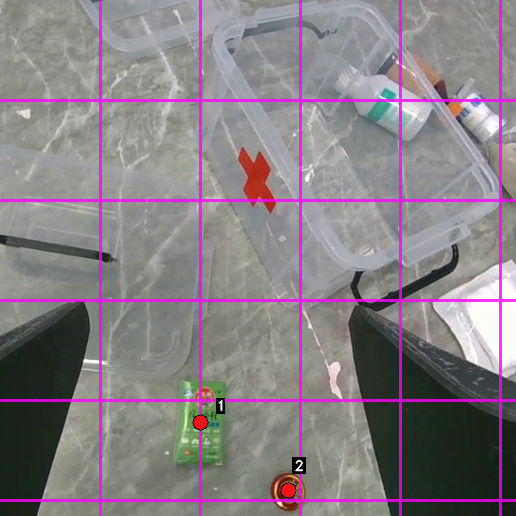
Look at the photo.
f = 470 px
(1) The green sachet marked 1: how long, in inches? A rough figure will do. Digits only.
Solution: 2
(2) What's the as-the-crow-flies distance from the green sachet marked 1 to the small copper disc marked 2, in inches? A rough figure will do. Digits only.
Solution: 3
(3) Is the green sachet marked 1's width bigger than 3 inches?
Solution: No.
